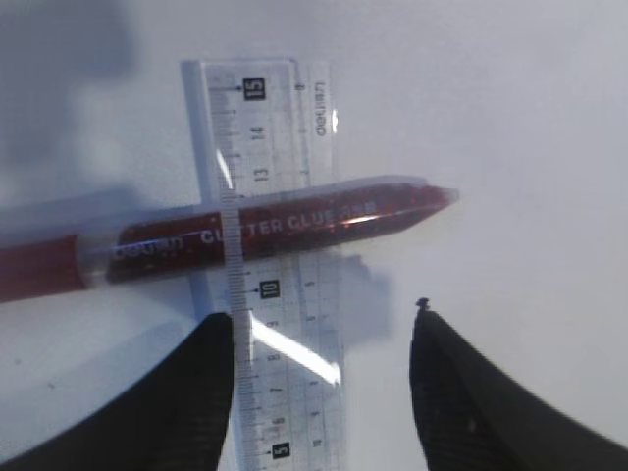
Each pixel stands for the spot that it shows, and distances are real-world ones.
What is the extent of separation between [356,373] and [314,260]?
0.135 ft

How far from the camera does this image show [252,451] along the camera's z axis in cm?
13.9

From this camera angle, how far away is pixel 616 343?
16.3 centimetres

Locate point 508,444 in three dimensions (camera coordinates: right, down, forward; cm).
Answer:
(2.7, 3.1, 6.7)

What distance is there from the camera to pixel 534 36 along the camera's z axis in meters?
0.139

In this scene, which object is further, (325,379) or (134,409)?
(325,379)

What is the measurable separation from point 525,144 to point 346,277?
6.6 cm

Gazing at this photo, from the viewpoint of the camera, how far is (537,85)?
0.141 meters

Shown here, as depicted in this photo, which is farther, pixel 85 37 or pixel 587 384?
pixel 587 384

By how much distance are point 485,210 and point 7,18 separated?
0.134 metres

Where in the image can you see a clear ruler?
(266,146)

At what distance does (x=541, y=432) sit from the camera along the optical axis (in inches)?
2.77

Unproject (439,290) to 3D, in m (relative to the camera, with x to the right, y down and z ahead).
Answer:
(0.038, 0.022, 0.147)

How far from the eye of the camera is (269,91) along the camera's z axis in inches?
4.68

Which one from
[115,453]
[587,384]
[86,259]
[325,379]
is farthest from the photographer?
[587,384]

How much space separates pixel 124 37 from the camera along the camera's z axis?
11.8 cm

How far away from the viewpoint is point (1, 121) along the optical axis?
0.379 ft

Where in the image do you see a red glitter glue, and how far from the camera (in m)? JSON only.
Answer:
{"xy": [285, 225], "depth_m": 0.121}

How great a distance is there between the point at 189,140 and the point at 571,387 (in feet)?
0.476
